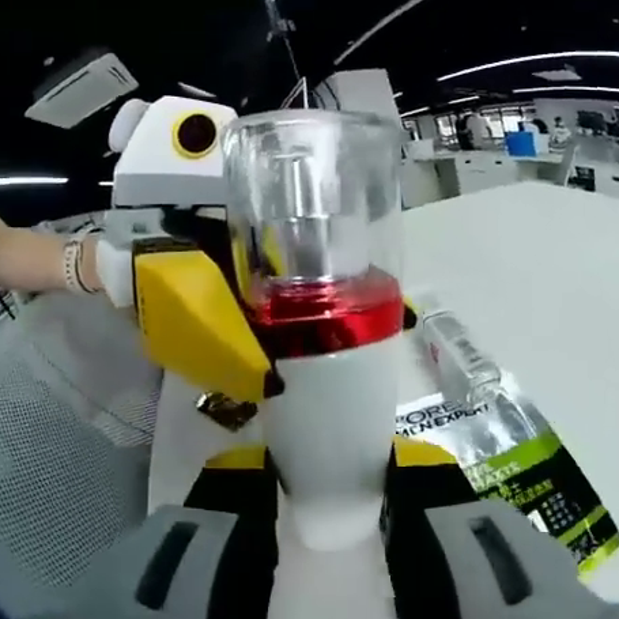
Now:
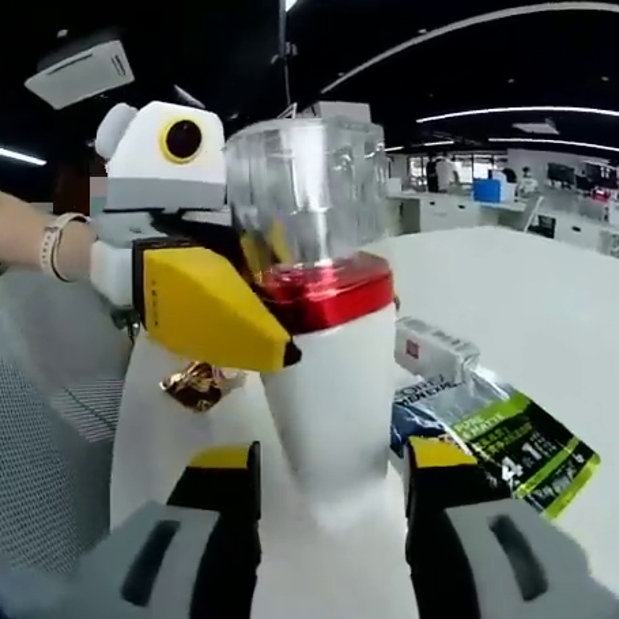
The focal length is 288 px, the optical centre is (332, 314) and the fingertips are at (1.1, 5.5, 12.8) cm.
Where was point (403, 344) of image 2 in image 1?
[427, 346]
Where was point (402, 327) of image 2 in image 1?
[430, 326]
